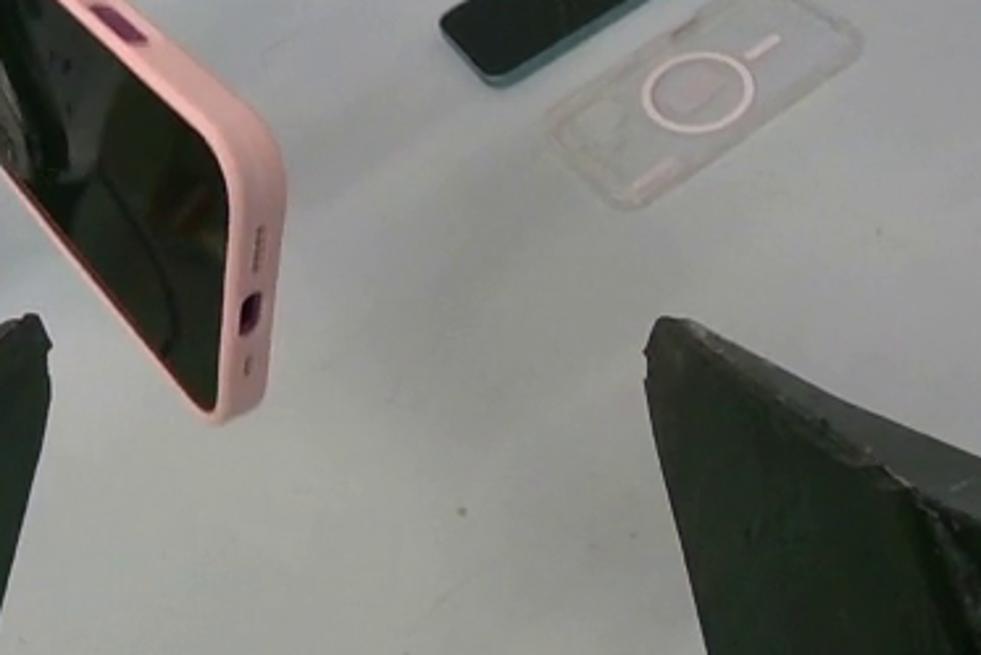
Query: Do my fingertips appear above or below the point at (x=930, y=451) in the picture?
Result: above
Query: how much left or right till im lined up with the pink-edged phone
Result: 3.6 cm to the left
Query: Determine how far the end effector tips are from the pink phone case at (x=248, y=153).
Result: 4.5 cm
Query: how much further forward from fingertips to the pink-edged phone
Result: 4.7 cm
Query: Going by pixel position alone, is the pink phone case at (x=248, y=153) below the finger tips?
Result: no
